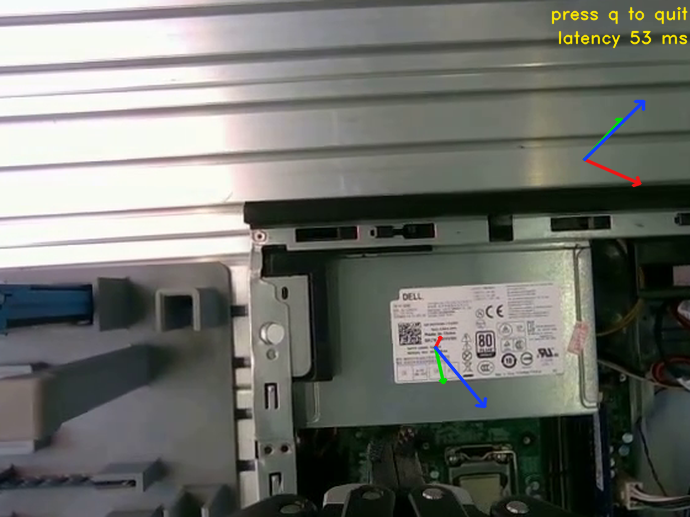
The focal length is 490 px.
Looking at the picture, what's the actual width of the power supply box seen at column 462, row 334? around 3.0 in
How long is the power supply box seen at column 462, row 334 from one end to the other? around 4.4 in
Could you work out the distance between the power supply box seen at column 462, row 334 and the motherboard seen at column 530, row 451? around 7.5 in
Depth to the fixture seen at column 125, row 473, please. around 13.5 in
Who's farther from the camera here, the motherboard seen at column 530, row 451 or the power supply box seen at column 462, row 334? the motherboard
